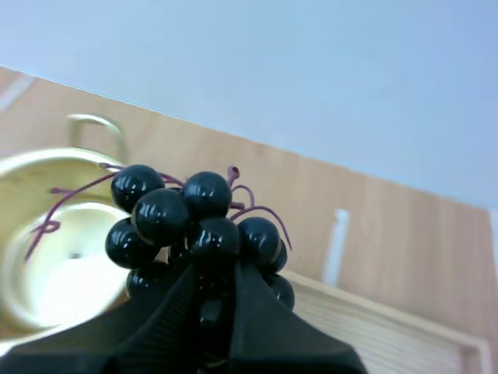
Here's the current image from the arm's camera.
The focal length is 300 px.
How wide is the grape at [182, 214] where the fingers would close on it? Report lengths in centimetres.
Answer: 1.9 centimetres
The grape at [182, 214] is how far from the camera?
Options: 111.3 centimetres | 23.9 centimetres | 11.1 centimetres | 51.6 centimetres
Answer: 11.1 centimetres
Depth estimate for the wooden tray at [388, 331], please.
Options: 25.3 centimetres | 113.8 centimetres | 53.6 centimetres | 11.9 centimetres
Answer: 25.3 centimetres
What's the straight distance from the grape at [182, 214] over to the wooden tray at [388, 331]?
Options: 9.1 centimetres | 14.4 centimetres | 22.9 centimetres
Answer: 22.9 centimetres
